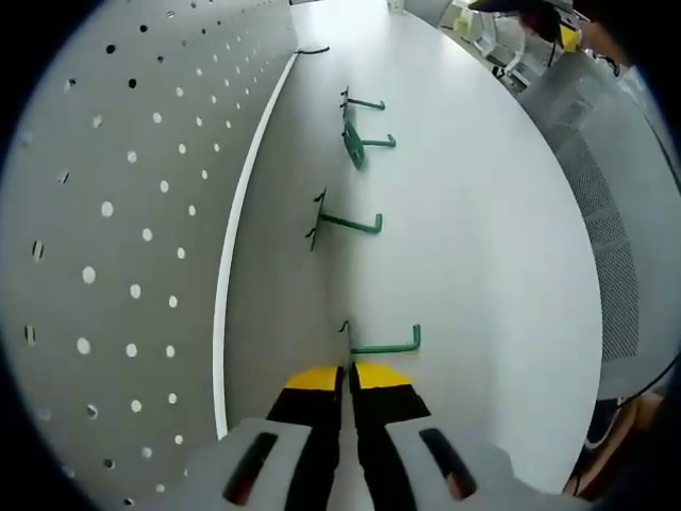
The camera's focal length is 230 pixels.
How far is pixel (493, 100) from where the picture was taken? Round it.
0.20 m
How far is pixel (405, 367) from where the picture was taken? Round it.
0.12 m
How far is pixel (503, 120) from where the picture was taken? Round it.
0.18 m
How far is pixel (370, 303) from where the picture was taken? Round it.
0.13 m
How far is pixel (293, 325) from where the picture was taken? Round it.
0.13 m
How far is pixel (200, 399) from where the picture was taken? Round it.
0.10 m
